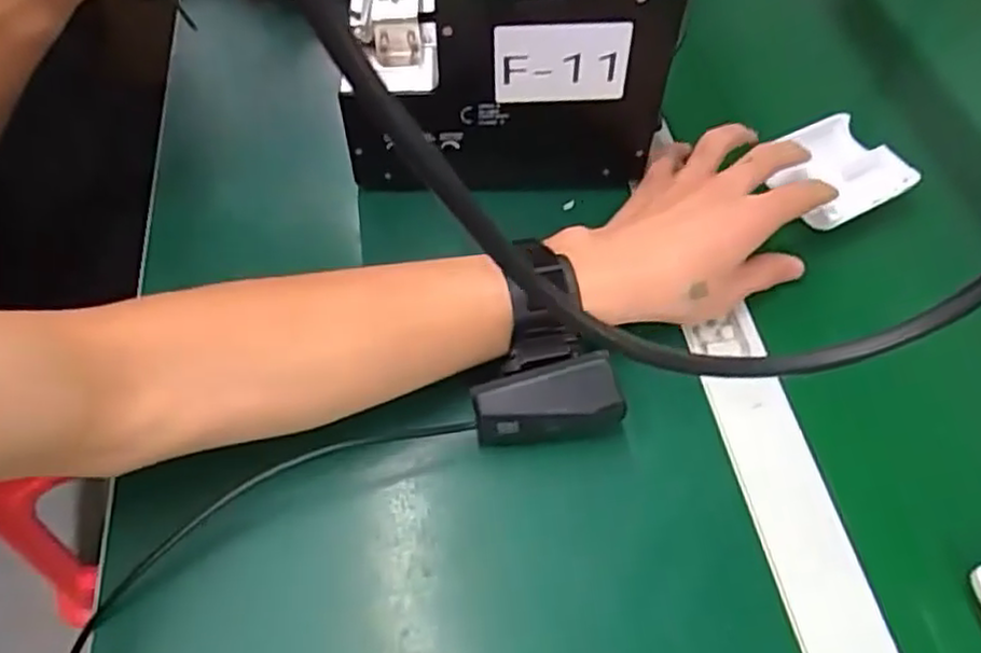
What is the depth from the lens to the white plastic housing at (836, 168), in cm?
47.7
